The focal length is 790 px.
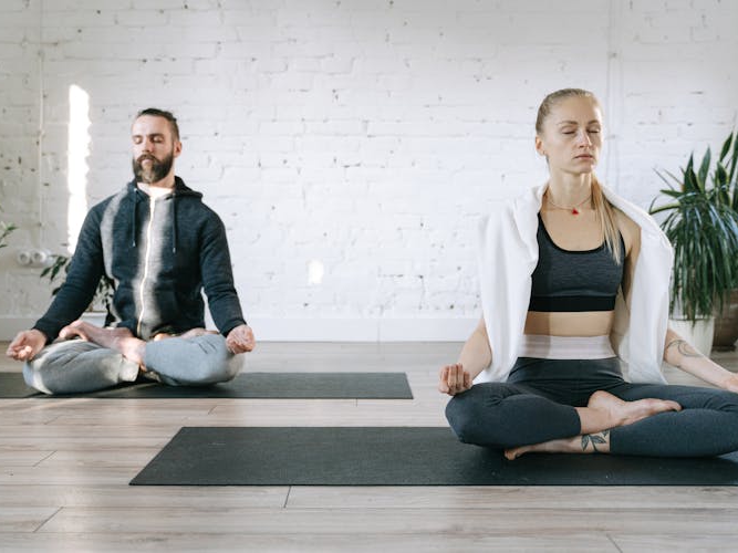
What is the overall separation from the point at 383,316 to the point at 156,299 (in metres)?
2.01

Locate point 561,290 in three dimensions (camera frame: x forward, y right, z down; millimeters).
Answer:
(2035, 493, 35)

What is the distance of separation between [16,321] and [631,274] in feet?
12.7

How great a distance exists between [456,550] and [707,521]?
50cm

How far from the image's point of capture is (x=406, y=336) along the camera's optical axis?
15.9 feet

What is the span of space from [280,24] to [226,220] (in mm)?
1216

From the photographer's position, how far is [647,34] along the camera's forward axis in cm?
481

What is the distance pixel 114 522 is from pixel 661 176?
4.11 meters

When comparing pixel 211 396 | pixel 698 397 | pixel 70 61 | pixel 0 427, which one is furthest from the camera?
pixel 70 61

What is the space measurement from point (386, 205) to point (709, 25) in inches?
88.0

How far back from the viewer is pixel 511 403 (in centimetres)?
182

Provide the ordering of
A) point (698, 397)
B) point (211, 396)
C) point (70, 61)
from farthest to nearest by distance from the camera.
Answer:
point (70, 61) > point (211, 396) > point (698, 397)

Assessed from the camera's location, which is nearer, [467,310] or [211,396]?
[211,396]

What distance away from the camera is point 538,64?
4800mm

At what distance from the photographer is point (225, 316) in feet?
9.38

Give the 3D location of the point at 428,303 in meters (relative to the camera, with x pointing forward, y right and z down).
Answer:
(4.86, 0.37, 0.17)

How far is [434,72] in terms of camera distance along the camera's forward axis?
4.79 metres

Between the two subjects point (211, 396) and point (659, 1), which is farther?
point (659, 1)

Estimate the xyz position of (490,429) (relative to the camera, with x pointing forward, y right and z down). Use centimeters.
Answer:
(183, 28, 35)

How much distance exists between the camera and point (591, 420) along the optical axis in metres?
1.91

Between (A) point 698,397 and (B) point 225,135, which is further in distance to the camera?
(B) point 225,135

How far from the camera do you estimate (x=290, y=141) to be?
4.77 metres

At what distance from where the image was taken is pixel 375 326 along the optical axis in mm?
4832
